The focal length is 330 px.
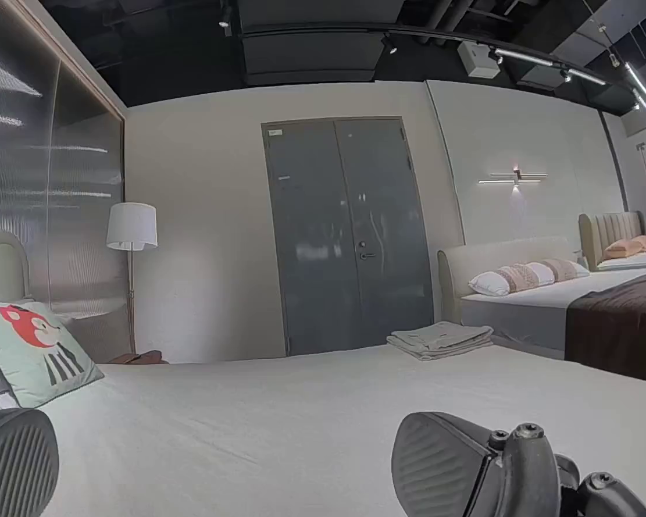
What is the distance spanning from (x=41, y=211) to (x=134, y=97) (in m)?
2.036

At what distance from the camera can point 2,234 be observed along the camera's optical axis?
0.983 metres

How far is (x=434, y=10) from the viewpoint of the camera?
2.913 m

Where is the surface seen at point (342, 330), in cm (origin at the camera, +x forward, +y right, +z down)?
(294.2, 19.1, 64.0)

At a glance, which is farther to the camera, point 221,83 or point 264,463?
point 221,83

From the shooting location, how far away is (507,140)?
3.452m

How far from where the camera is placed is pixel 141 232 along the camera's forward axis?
77.65 inches

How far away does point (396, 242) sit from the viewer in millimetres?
3104

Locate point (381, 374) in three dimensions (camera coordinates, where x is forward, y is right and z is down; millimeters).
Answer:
(949, 185, 338)

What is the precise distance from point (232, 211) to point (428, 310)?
2062 millimetres

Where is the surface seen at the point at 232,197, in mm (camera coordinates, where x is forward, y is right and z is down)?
(2859, -797, -556)

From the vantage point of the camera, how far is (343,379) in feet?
3.084

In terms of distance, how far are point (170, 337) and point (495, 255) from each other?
312.4 centimetres

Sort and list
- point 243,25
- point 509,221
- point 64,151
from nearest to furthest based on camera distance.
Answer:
point 64,151
point 243,25
point 509,221

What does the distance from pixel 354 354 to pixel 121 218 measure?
1722 millimetres

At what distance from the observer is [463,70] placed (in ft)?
11.486

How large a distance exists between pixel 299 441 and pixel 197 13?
153.36 inches

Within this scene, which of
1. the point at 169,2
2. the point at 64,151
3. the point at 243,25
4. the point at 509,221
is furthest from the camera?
the point at 509,221

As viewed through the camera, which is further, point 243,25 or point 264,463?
point 243,25

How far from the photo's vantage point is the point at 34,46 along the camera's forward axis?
120.2 cm

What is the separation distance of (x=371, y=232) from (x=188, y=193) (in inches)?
68.02

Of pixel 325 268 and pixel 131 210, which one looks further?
pixel 325 268

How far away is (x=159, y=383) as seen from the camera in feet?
3.060
